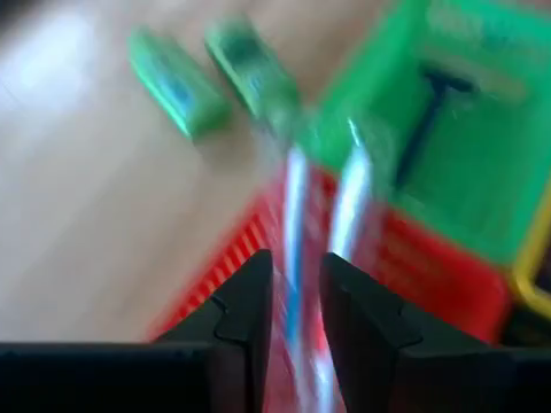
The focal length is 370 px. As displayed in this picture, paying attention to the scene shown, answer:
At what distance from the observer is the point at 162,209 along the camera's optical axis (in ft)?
0.79

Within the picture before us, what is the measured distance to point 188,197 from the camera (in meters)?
0.24

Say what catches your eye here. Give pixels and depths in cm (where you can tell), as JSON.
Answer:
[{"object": "red basket", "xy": [414, 258], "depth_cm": 17.5}, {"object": "clear-wrapped toothbrush packet", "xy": [296, 212]}, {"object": "wrapped sticks", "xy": [349, 196], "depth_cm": 16.5}]

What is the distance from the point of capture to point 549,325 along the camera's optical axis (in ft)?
0.52

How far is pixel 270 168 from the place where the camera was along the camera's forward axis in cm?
25.1

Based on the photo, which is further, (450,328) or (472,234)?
(472,234)

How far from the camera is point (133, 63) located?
0.27 metres

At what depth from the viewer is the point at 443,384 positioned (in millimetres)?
47

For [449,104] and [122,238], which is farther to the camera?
[449,104]

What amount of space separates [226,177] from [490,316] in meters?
0.17

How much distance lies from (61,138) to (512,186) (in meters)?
0.29

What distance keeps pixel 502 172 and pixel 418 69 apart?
0.09 metres

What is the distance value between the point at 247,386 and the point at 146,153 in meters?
0.23

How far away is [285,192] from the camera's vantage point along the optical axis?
175 mm

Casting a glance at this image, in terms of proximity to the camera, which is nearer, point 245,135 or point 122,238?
point 122,238

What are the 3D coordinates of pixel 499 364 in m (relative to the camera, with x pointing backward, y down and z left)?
(-0.037, 0.016, -0.022)

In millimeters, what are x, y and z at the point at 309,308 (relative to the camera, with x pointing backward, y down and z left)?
(-162, 44, -15)

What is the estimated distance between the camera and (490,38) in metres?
0.24
